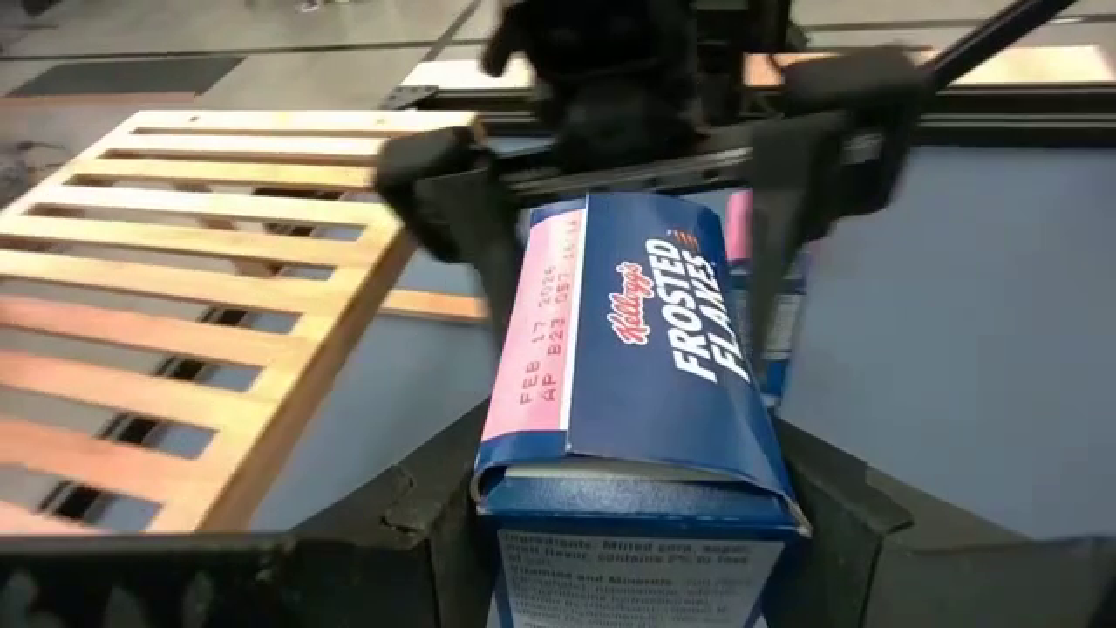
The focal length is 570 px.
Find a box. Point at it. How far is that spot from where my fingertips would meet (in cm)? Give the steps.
Where the fingertips would meet: pixel (615, 418), depth ≈ 11.0 cm
Box: pixel (633, 496), depth ≈ 7.1 cm
Forward = object depth − fingertip depth = 7.1 − 11.0 = -3.9 cm
Right of the fingertips ≈ -0.1 cm
Down from the fingertips ≈ 0.3 cm
Distance = √(forward² + right² + down²) = √((-3.9)² + (-0.1)² + 0.3²) = 3.9 cm
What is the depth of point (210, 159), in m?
0.323
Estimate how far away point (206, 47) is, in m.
3.304
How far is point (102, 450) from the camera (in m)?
0.191
